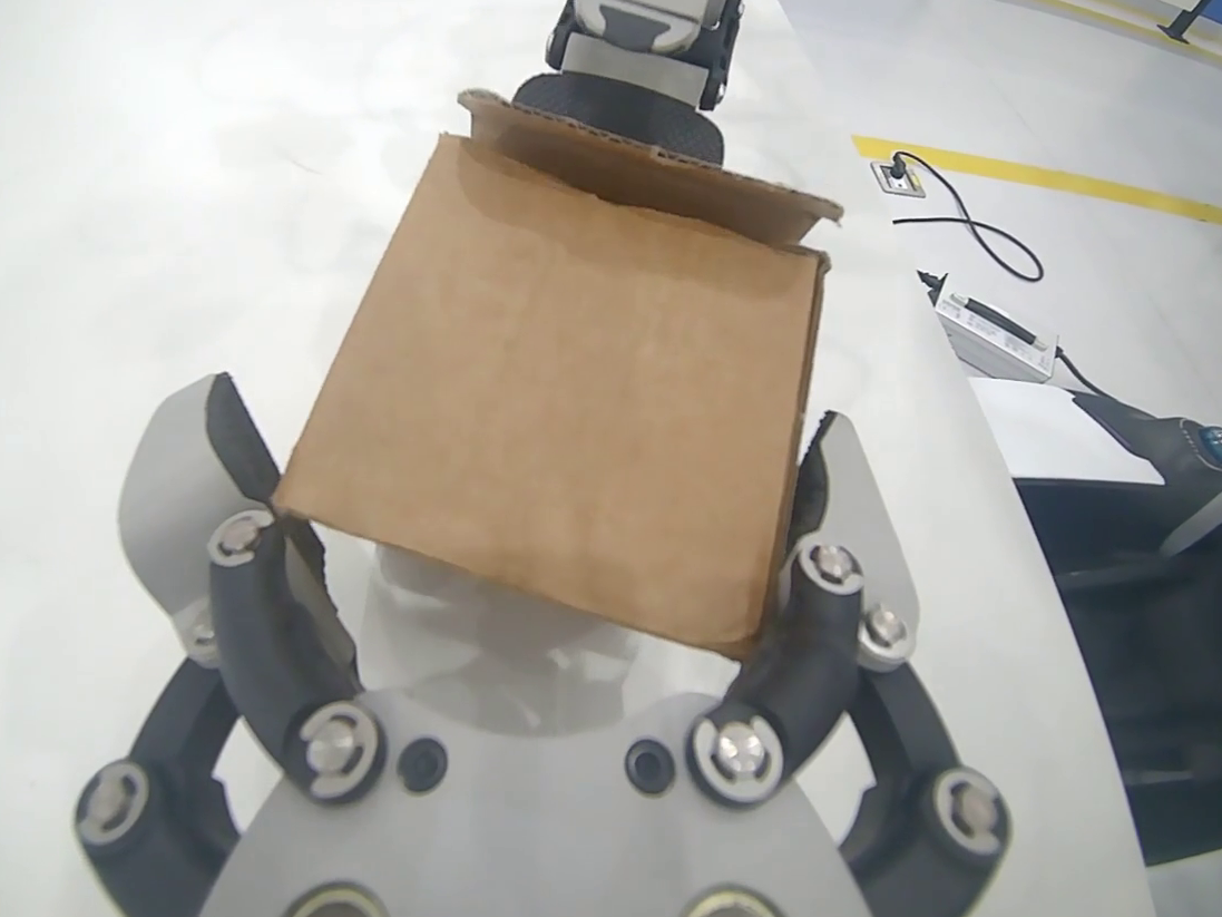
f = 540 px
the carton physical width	3 inches
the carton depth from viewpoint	4 inches
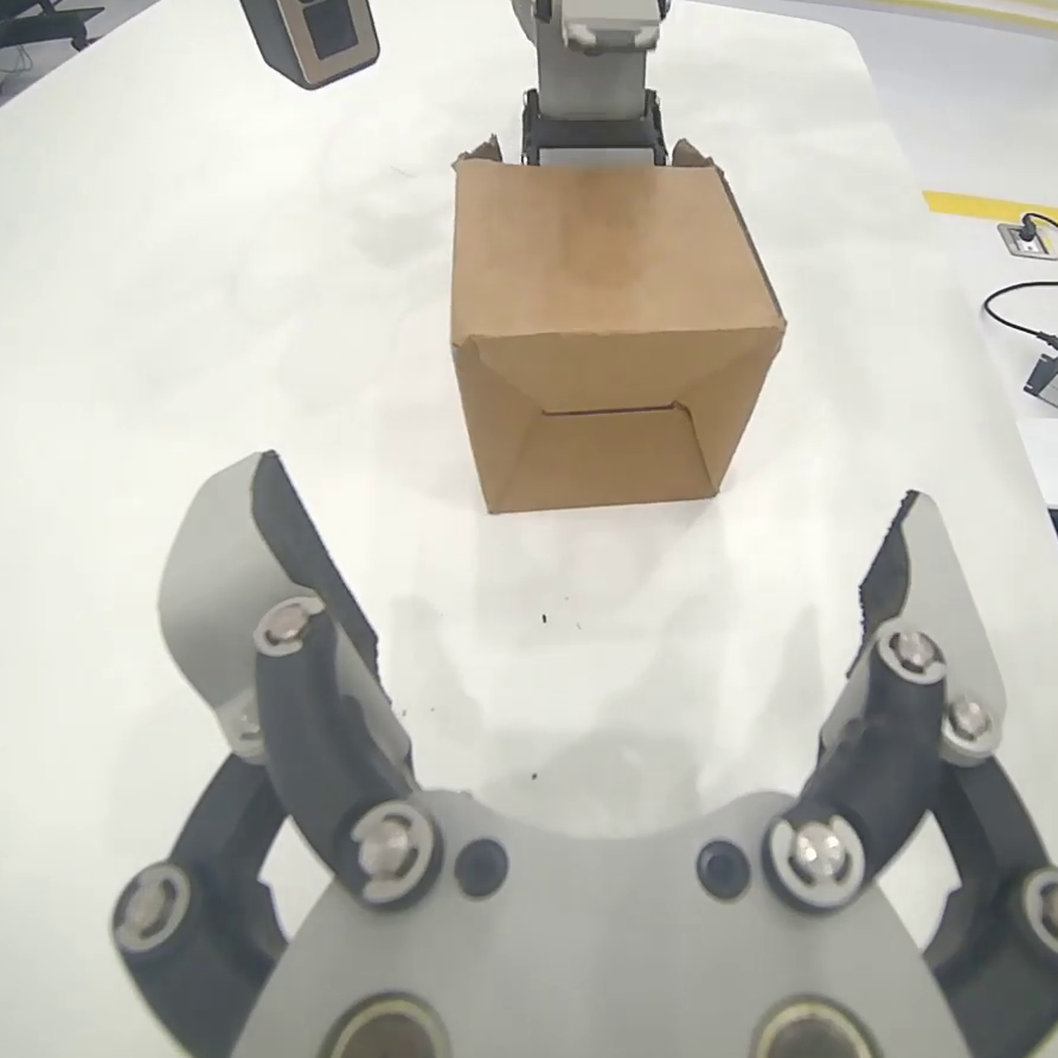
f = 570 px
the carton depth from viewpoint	5 inches
